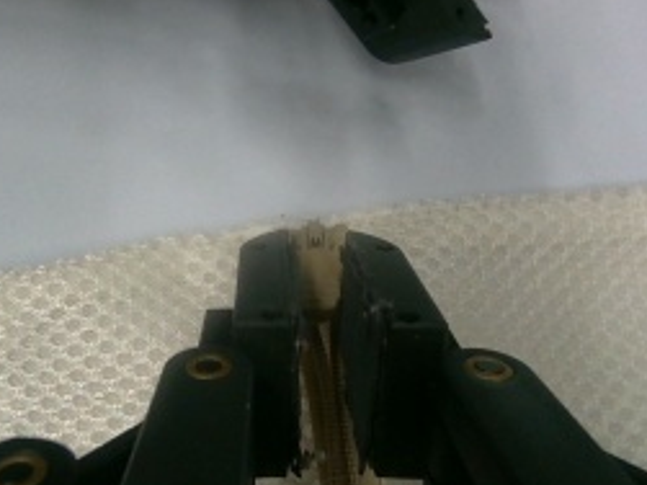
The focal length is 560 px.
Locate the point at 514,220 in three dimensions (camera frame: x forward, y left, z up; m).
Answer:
(0.141, -0.045, 0.005)

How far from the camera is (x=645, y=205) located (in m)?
0.145

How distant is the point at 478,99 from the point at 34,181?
11.6cm

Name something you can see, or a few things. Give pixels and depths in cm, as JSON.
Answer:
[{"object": "tan zipper", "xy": [338, 460], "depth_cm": 8.9}]

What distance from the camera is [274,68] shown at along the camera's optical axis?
151mm

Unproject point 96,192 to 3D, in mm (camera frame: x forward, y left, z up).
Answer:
(134, 56, 12)

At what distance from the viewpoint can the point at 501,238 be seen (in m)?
0.139

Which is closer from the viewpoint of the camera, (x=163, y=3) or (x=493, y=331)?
(x=493, y=331)

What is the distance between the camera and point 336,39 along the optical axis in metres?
0.155

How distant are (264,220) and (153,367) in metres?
0.043

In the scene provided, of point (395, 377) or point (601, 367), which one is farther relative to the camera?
point (601, 367)

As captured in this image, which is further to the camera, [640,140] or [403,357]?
[640,140]

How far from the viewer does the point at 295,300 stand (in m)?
0.077

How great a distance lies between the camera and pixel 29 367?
0.115 metres

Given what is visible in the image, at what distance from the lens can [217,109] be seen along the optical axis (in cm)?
14.5

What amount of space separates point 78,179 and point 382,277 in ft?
0.295

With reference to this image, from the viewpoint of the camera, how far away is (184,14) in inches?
6.04

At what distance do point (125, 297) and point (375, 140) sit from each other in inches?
2.89
